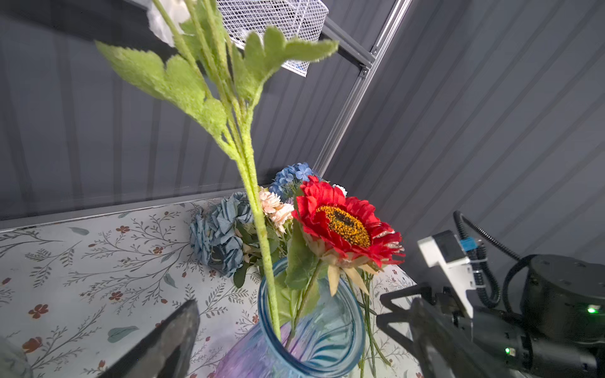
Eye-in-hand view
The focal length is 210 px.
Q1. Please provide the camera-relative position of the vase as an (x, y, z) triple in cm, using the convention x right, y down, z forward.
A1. (2.1, 13.0, 18.8)

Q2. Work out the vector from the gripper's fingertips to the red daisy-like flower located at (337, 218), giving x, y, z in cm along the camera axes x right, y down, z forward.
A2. (2.6, -3.1, 6.3)

